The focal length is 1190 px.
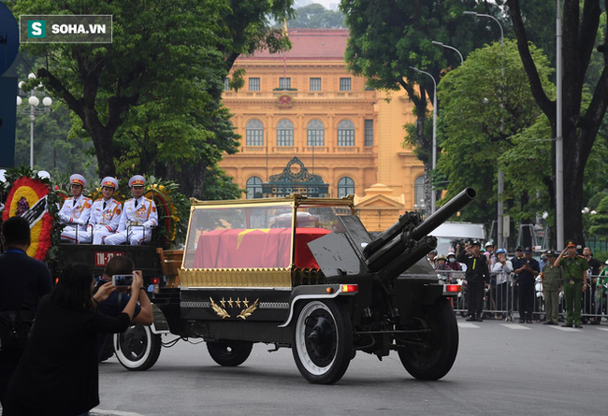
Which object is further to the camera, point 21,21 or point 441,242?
point 441,242

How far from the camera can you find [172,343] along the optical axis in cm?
1561

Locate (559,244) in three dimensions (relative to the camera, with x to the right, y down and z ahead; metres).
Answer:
(6.72, 0.96, 31.31)

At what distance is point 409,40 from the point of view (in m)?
60.4

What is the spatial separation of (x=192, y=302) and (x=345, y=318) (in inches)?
105

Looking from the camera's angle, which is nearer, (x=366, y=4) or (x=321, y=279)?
(x=321, y=279)

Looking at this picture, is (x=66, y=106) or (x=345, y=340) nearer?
(x=345, y=340)

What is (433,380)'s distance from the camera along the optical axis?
516 inches

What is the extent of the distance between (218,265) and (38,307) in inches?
299

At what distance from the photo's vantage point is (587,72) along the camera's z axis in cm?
6228

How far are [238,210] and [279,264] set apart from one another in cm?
102

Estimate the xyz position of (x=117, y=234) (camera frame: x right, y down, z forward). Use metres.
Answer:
(-2.41, 0.34, 15.44)

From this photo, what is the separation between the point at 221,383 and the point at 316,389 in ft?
3.83

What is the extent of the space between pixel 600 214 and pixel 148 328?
4952cm

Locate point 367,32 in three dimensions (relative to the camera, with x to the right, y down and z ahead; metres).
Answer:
(3.29, -9.17, 62.19)

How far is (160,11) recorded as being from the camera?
32.1 meters

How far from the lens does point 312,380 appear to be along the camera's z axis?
12562 mm

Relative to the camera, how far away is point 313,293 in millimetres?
12555

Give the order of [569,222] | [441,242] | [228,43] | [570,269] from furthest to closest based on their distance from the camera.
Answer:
1. [441,242]
2. [228,43]
3. [569,222]
4. [570,269]

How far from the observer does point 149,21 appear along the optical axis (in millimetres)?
31438

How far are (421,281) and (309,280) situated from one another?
1.24 metres

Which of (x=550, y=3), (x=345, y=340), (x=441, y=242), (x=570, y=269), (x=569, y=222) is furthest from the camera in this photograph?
(x=550, y=3)

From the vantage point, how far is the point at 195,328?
1416 centimetres
